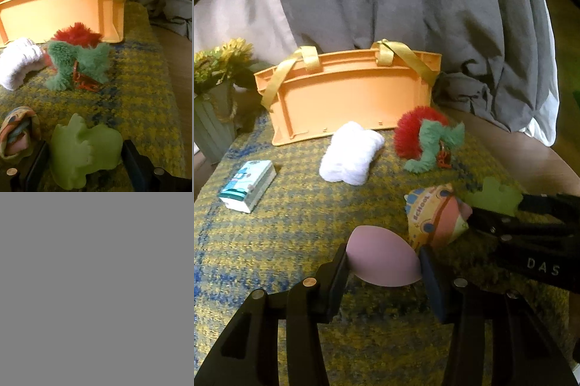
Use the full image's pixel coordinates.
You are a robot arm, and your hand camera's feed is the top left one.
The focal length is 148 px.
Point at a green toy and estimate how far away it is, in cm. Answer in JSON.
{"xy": [85, 151], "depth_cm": 9.4}
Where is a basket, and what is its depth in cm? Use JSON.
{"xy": [58, 3], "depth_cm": 20.4}
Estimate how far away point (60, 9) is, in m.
0.21
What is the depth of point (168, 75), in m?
0.19
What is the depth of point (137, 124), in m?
0.14
